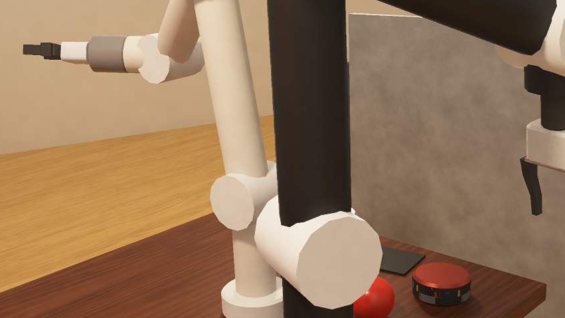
[INFO] nearest pick (the tile located at 399,261, the spot at pixel 360,309): The spot at pixel 360,309.
[INFO] the can located at 441,284 distance from viewpoint: 109.4 cm.
[INFO] farther item, the spot at pixel 224,231 vs the spot at pixel 238,280: The spot at pixel 224,231.
[INFO] which nearer the spot at pixel 305,282 or the spot at pixel 238,289: The spot at pixel 305,282.
[INFO] the spot at pixel 414,290 depth: 112.7 cm.
